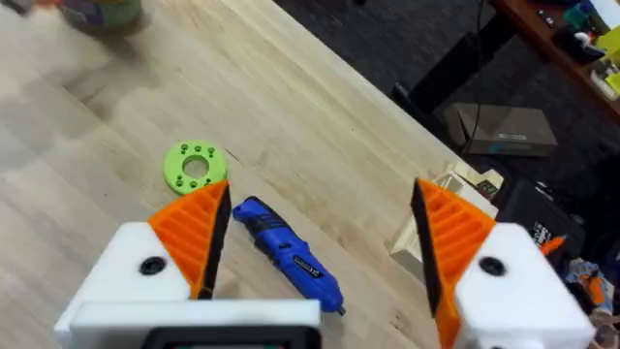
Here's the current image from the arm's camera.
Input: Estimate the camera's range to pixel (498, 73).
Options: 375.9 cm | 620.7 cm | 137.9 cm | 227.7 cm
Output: 227.7 cm
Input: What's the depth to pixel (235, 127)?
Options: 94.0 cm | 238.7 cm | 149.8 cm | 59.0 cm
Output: 59.0 cm
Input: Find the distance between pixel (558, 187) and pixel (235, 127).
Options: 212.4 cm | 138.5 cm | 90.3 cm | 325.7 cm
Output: 212.4 cm
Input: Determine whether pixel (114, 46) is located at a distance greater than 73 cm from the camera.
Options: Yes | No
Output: No
